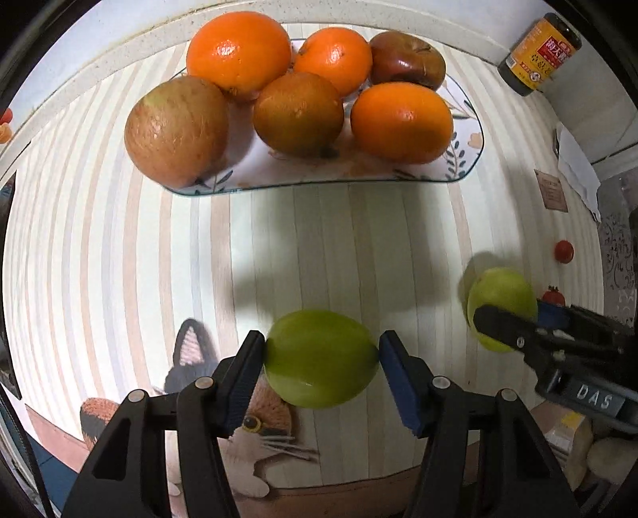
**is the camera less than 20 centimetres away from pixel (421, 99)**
Yes

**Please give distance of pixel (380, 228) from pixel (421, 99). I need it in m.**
0.090 metres

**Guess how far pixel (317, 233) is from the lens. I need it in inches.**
6.2 inches

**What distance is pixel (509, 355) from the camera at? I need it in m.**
0.165 metres

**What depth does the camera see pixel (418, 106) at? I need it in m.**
0.104 metres

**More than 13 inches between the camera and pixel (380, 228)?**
No

